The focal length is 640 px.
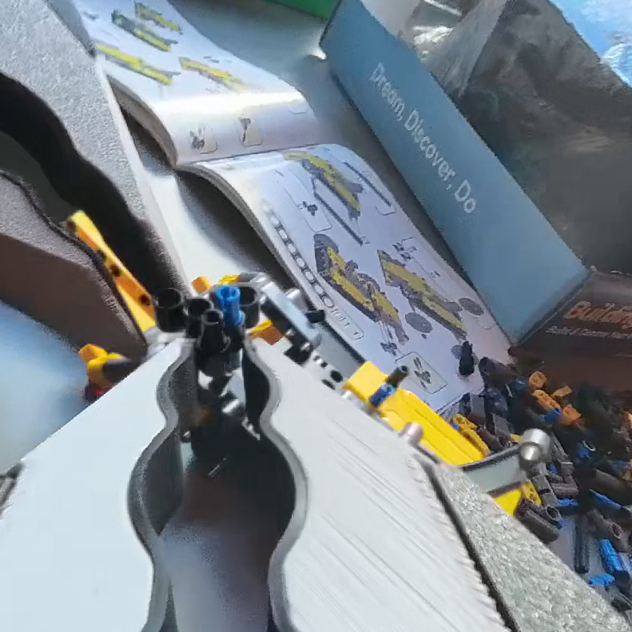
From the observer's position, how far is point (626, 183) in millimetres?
341

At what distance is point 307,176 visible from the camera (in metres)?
0.37

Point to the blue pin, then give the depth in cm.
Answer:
[229, 300], 14.3 cm

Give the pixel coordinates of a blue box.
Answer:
(540,110)

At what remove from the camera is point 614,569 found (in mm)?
276

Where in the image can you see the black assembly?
[202, 374]

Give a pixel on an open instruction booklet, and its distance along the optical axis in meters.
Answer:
(332,226), 0.355 meters

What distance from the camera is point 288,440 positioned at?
0.332 ft

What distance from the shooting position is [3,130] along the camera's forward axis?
0.513 feet

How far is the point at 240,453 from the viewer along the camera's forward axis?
0.20 metres

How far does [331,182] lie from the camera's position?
37.8 cm

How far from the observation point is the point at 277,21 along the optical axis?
0.57m
